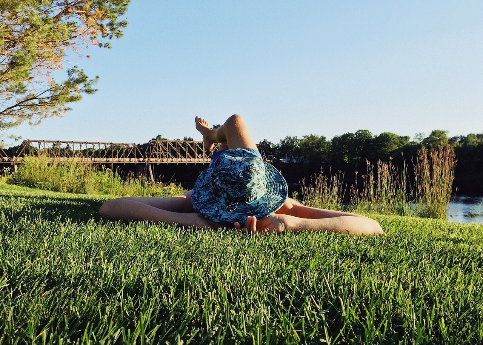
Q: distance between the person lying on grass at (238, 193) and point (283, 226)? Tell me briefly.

About 0.16 m, straight-line.

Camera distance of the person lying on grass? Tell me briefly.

1.31 m from the camera.

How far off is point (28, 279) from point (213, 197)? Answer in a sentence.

I'd say 0.61 m.

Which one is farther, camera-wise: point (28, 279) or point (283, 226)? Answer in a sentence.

I think point (283, 226).

